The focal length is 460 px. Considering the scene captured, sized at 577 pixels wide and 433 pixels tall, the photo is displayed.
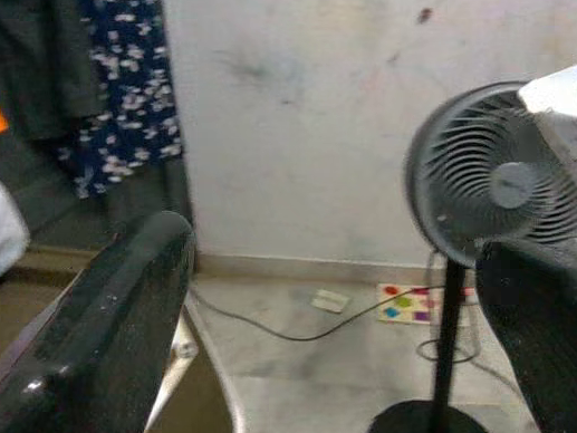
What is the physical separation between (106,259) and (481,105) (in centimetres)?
59.5

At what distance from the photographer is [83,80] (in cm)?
81.8

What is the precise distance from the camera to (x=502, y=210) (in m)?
0.61

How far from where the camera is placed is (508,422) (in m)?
0.99

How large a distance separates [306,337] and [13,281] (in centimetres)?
97.3

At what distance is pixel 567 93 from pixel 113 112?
0.98 m

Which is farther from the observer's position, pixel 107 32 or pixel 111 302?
pixel 107 32

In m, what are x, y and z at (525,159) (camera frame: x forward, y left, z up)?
(0.589, -0.315, 0.077)

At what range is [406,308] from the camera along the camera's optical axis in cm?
136.3

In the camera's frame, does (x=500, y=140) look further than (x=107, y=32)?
No

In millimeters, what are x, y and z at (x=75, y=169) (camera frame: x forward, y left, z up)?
(931, 429, 96)

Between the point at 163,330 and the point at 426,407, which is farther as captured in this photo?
the point at 426,407

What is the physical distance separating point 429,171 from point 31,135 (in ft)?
2.34

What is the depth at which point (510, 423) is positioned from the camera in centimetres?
98.8

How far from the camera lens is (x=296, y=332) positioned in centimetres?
129.9

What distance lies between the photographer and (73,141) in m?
0.92

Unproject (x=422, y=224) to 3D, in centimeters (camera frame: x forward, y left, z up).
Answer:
(61.6, -18.4, -1.1)

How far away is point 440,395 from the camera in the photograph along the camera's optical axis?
0.84 meters

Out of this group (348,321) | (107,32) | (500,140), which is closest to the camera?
(500,140)

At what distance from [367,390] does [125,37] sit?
1005mm

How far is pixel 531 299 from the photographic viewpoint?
0.266ft

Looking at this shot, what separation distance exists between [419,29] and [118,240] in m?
1.30

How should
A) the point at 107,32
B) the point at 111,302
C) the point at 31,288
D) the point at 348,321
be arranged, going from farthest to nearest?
the point at 348,321 → the point at 107,32 → the point at 31,288 → the point at 111,302
